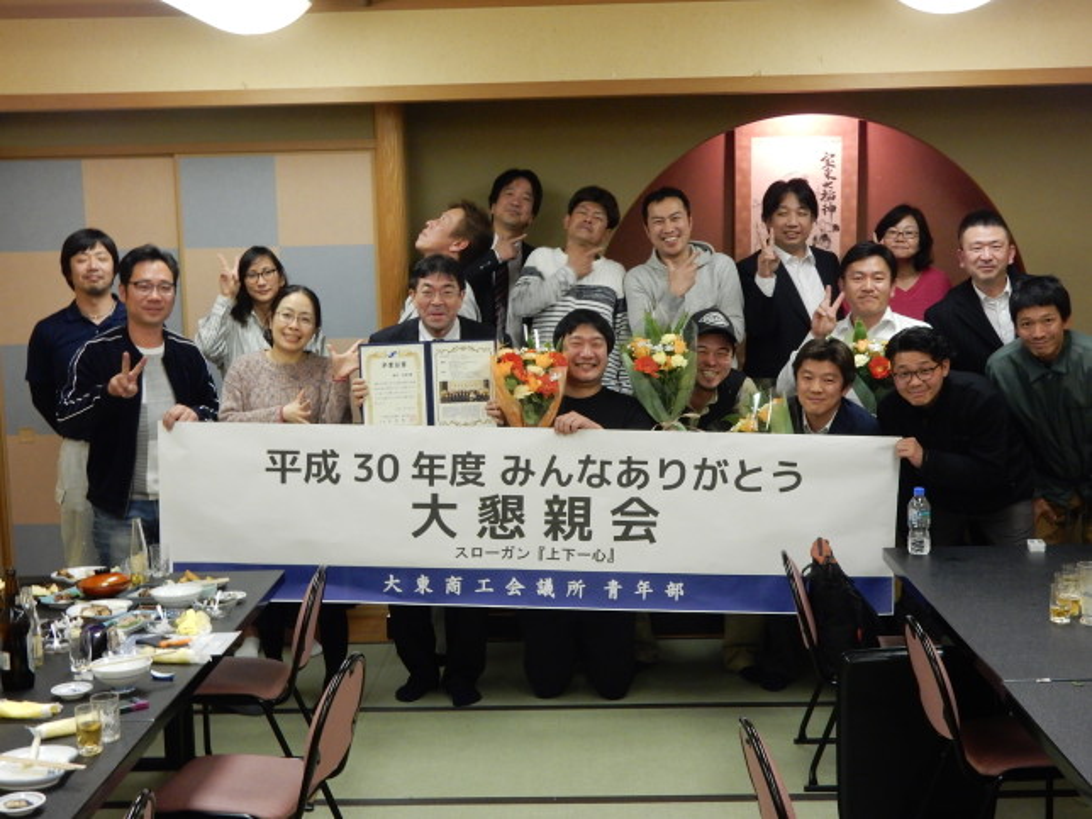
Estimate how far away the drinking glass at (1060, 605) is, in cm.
418.3
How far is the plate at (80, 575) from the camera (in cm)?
491.2
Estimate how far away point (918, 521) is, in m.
4.79
